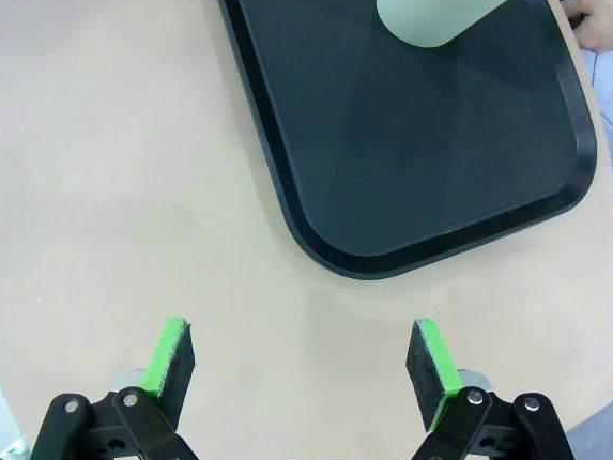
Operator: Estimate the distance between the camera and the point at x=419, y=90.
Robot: That's 10.1 in.
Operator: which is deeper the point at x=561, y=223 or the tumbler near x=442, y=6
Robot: The point at x=561, y=223, it's more distant.
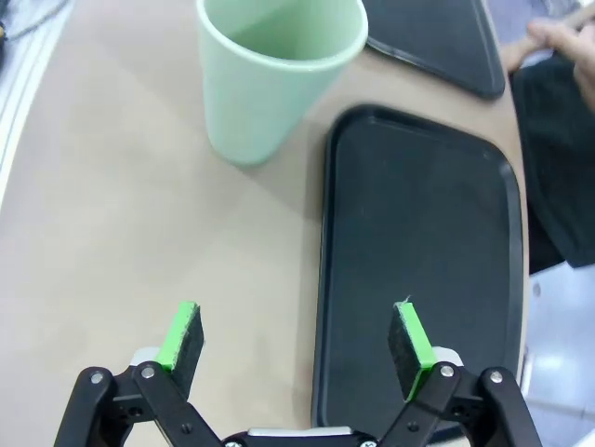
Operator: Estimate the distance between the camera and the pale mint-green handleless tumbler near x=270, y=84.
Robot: That's 5.7 in.
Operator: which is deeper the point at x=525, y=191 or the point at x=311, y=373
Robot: The point at x=525, y=191, it's more distant.
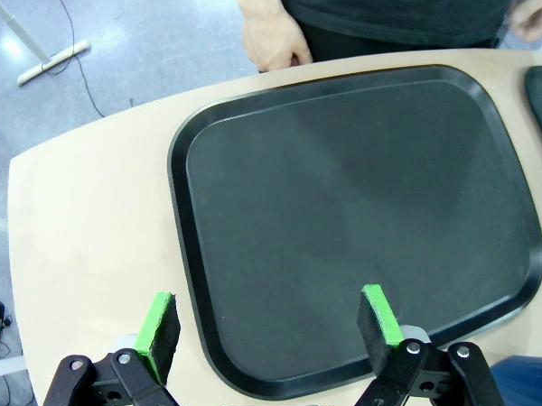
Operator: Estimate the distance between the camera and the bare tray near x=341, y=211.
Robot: That's 10.8 in.
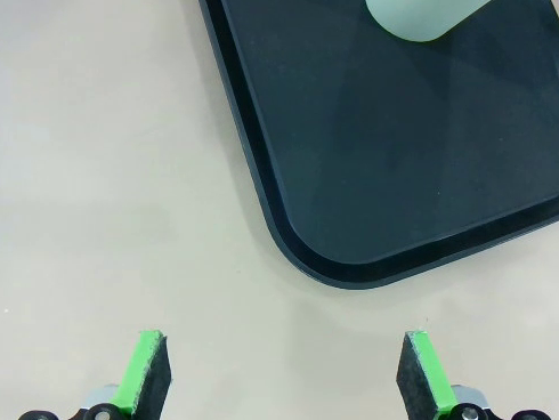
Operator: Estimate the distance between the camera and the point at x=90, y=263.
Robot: That's 10.4 in.
